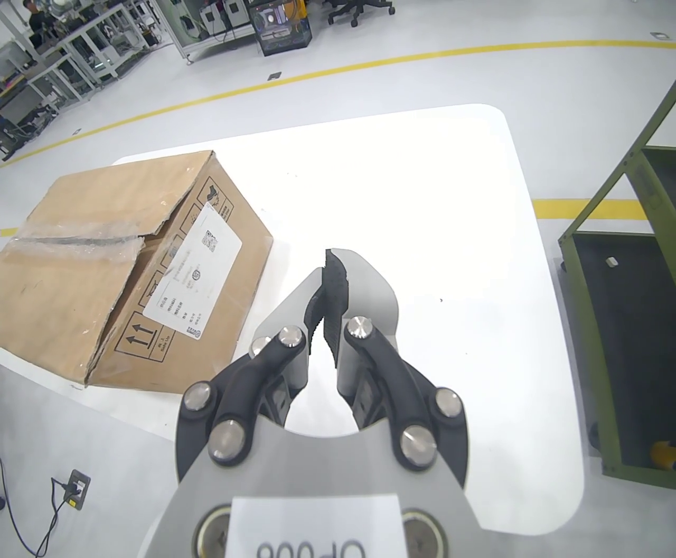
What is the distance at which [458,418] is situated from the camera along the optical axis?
6.4 cm

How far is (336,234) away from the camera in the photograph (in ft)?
1.242

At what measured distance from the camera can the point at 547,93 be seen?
4.233ft

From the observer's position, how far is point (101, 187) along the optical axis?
299 millimetres

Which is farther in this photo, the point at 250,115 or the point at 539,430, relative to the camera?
the point at 250,115

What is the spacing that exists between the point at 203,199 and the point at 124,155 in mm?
2686

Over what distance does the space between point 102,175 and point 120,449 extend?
3.698 feet

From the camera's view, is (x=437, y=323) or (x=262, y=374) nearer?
(x=262, y=374)

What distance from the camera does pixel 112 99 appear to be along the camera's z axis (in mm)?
3151

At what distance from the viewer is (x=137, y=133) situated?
2323 millimetres

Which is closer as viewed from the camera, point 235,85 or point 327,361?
point 327,361

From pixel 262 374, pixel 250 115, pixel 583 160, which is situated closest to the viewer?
pixel 262 374

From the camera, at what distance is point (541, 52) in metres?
1.512

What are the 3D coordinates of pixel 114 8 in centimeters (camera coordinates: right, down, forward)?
(-319.3, -384.8, 328.0)

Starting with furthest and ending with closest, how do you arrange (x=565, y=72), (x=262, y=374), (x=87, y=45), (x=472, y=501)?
(x=87, y=45) > (x=565, y=72) > (x=472, y=501) > (x=262, y=374)

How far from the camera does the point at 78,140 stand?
8.917 ft

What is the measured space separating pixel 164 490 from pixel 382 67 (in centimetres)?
266.7

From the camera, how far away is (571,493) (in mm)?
177

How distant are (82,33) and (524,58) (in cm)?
542.2

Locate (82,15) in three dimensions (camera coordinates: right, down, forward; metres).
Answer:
(-3.582, -3.661, 3.126)

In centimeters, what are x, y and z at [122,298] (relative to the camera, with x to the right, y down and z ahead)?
(-17.2, 2.7, 20.5)

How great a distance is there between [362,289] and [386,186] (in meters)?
0.342

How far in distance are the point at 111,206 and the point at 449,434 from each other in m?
0.356
